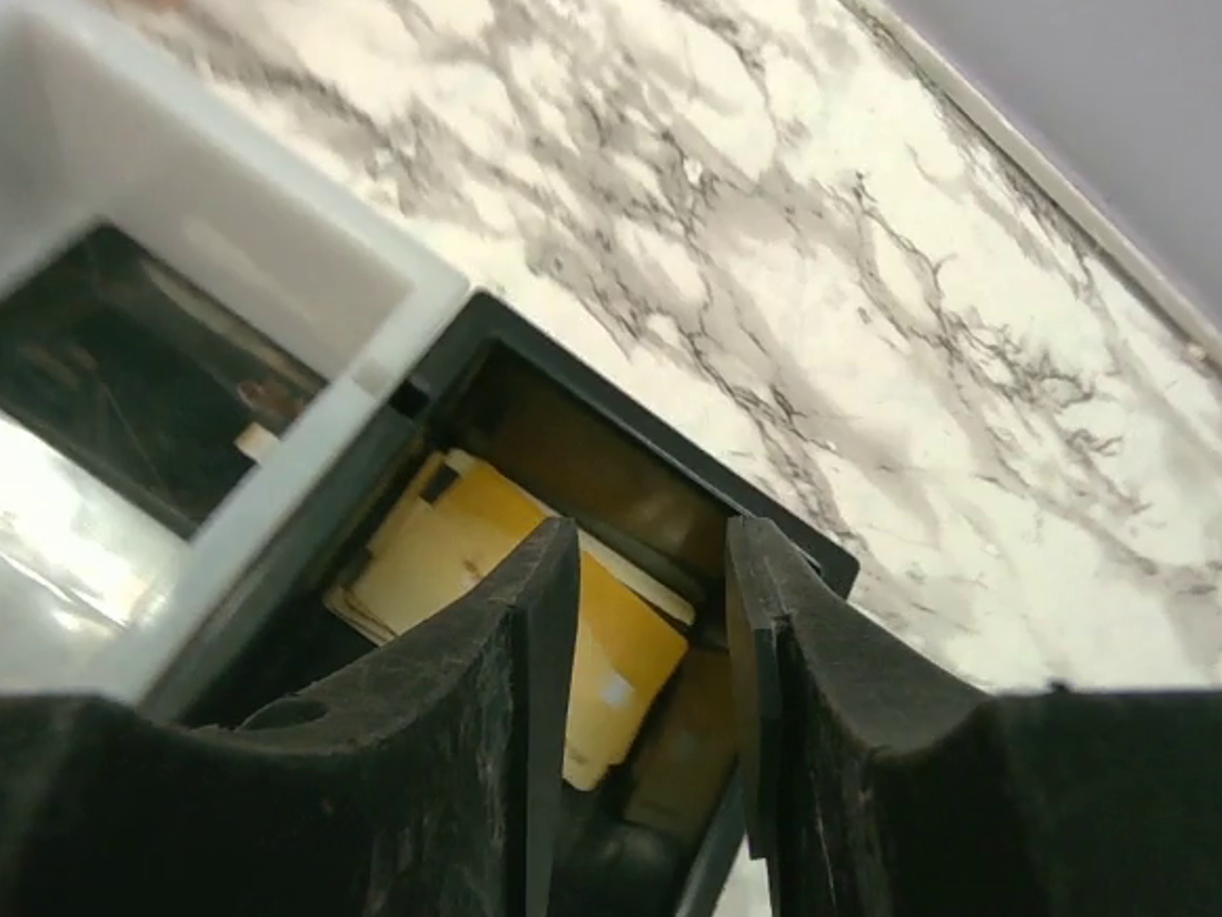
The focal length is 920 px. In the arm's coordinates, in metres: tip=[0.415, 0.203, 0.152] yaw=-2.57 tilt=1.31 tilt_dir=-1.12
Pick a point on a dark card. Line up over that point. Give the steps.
Dark card: pixel (110, 354)
Spot straight below the gripper: (470, 656)
Error right in the image ≈ -0.105 m
Error up in the image ≈ 0.072 m
Image right, in the arm's axes = (cos(yaw), sin(yaw)) = (cos(-2.57), sin(-2.57)) = (-0.841, -0.541)
Image up, in the arm's axes = (-sin(yaw), cos(yaw)) = (0.541, -0.841)
Move = error right × image right + error up × image up = -0.105 × (-0.841, -0.541) + 0.072 × (0.541, -0.841) = (0.127, -0.004) m
New position = tip + move = (0.415, 0.203) + (0.127, -0.004) = (0.542, 0.199) m
Distance to move = √(0.127² + (-0.004)²) = 0.127 m
Lined up to begin with (within 0.02 m)? 0.127 ≥ 0.02, so no
